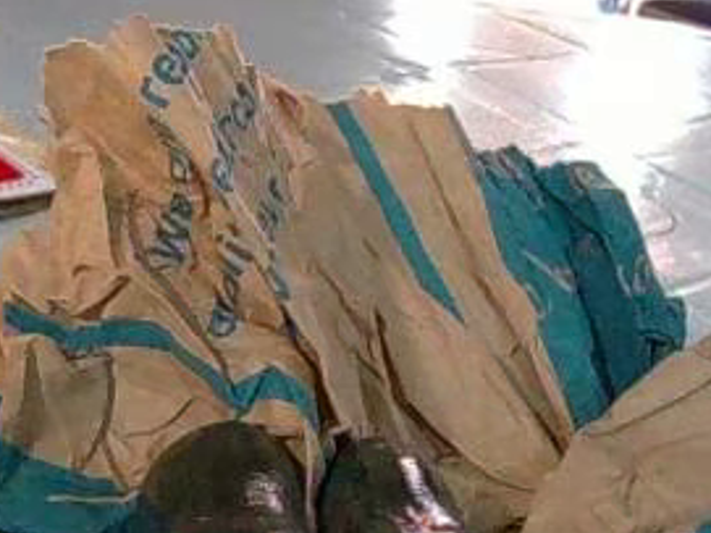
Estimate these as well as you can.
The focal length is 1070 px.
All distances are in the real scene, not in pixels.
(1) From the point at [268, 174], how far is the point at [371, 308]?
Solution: That's roughly 2.2 cm.
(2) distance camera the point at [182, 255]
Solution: The depth is 12.5 cm.
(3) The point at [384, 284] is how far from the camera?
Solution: Its depth is about 14.7 cm.
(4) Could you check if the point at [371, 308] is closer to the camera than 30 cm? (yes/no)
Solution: Yes
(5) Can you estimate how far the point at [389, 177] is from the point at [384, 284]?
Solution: Around 2.1 cm.
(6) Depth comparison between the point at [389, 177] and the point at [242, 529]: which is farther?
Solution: That would be the point at [389, 177].
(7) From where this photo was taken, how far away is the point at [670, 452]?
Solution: It's roughly 12.5 cm from the lens.
